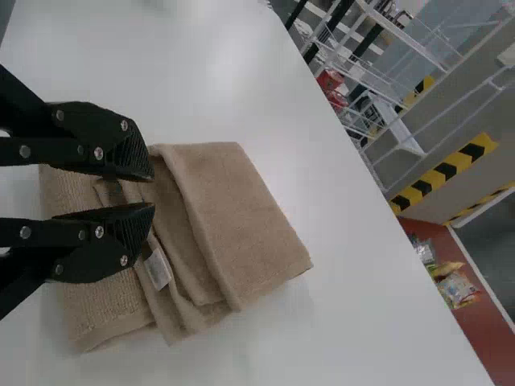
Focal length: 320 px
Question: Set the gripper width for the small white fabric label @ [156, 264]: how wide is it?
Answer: 17 mm

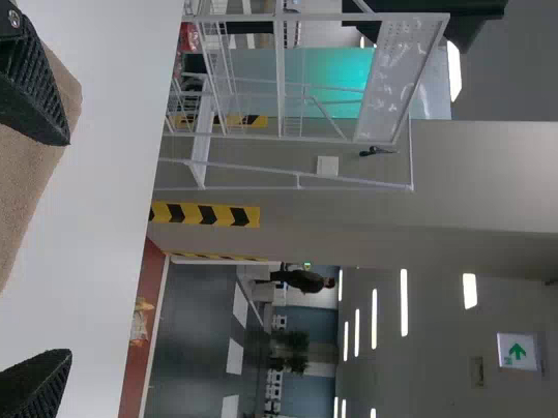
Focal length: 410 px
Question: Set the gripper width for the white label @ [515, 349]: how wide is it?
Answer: 233 mm

